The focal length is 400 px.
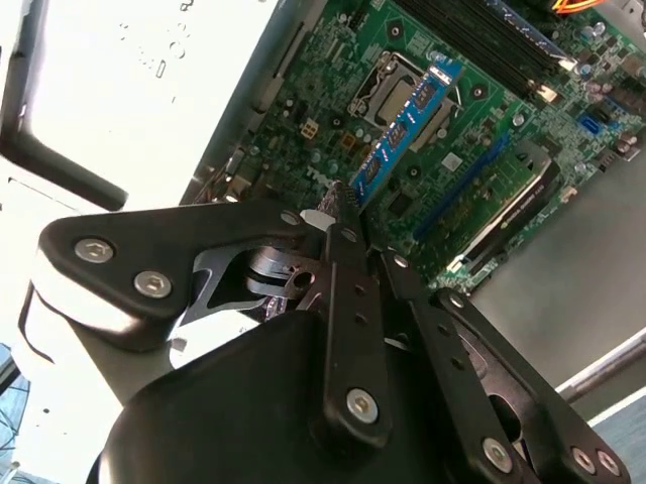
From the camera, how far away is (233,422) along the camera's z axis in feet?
0.200

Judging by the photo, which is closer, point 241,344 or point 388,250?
point 241,344

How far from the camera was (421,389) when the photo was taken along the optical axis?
0.084 m

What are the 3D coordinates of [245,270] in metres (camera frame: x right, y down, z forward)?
(-0.021, 0.009, 0.113)

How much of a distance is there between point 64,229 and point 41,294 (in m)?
0.013

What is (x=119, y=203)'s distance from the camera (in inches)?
7.73

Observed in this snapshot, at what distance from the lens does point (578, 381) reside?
0.224 m

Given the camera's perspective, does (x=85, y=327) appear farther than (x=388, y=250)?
No

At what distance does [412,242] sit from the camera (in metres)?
0.356

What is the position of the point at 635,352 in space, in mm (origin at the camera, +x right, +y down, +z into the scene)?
(166, 60, 209)

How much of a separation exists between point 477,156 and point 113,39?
26.0cm

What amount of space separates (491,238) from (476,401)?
0.216 metres

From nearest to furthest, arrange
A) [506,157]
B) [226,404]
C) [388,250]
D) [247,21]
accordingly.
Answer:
[226,404] < [388,250] < [247,21] < [506,157]

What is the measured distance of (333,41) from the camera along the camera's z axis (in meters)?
0.283

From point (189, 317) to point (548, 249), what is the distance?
318 mm

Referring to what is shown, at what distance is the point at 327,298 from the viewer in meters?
0.092

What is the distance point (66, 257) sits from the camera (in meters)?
0.071

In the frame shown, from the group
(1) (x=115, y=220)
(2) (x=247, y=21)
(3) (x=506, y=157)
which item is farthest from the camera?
(3) (x=506, y=157)

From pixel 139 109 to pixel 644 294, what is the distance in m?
0.292

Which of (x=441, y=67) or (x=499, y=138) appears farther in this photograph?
(x=499, y=138)

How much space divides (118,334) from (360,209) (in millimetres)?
101

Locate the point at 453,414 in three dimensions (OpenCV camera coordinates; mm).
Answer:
(24, 32, 73)

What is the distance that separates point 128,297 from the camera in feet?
0.231
